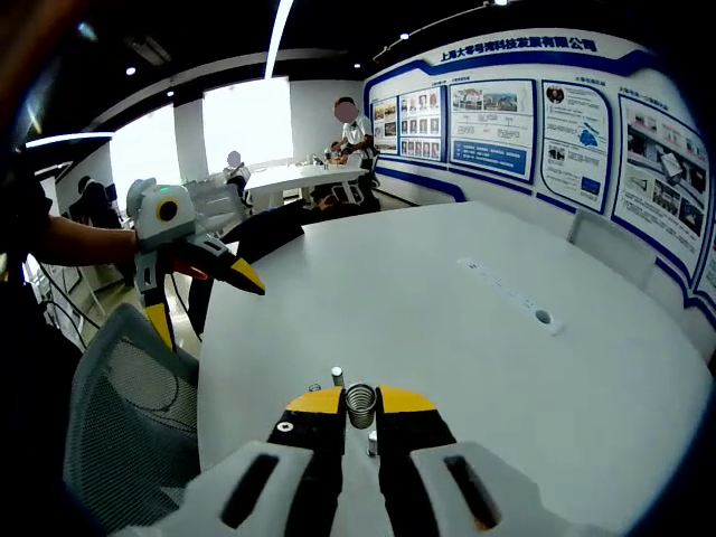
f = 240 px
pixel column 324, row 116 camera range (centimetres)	379.8
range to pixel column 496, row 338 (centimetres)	32.9
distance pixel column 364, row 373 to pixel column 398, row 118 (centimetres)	393.2
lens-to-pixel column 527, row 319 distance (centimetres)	35.6
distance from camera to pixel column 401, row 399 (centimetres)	9.0
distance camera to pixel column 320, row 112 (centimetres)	372.7
